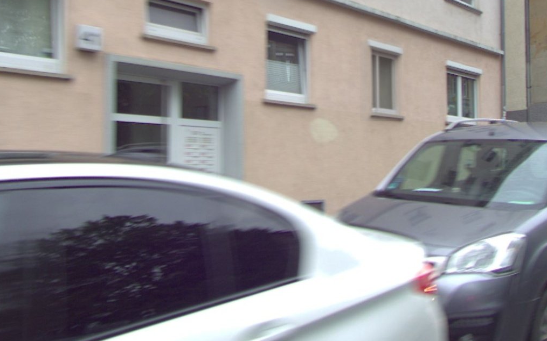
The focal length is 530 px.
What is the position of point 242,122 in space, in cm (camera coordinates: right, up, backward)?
(-46, 68, -789)

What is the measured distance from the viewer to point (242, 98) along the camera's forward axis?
7876mm

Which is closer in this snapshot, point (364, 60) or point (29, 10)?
point (29, 10)

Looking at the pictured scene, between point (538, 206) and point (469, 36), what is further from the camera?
point (469, 36)

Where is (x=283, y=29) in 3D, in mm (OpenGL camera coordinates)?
(164, 2230, -8694)

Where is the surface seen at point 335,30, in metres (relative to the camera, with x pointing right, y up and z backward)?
(1.09, 2.38, -9.41)

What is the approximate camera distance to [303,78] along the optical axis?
29.6ft

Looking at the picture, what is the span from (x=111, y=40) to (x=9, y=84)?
137 centimetres

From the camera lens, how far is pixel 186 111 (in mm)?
9053

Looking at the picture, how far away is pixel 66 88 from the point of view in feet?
20.3

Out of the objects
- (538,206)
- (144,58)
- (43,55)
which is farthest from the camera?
(144,58)

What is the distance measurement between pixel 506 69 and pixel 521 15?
5.33 feet

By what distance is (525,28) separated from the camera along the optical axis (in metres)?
16.4

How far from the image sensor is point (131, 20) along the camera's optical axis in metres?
6.72

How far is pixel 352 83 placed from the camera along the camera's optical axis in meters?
9.74

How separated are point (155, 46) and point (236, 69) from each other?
134 cm

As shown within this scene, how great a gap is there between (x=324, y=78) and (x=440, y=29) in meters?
3.90

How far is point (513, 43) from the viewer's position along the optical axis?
16.7m

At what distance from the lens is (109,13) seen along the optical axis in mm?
6524

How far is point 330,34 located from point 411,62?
2563mm

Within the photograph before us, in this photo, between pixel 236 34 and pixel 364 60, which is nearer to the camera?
pixel 236 34

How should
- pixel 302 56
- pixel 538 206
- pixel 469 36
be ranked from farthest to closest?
pixel 469 36
pixel 302 56
pixel 538 206

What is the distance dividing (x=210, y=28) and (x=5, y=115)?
3107mm
